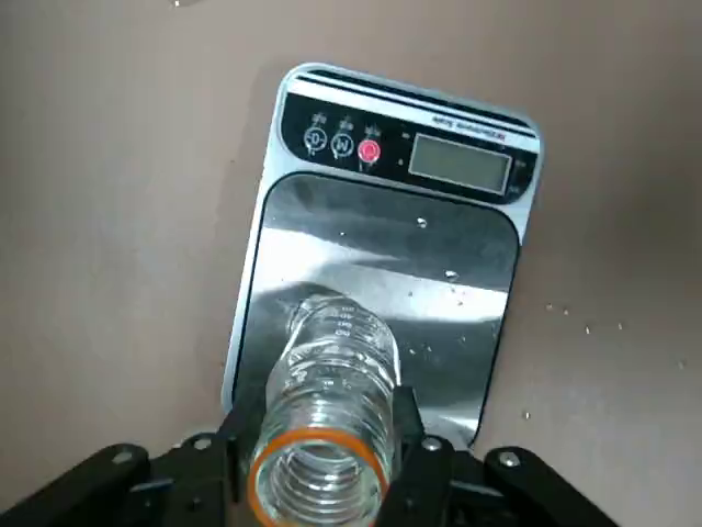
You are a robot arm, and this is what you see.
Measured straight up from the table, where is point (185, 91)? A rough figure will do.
0.00 meters.
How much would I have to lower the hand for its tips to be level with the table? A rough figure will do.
0.10 meters.
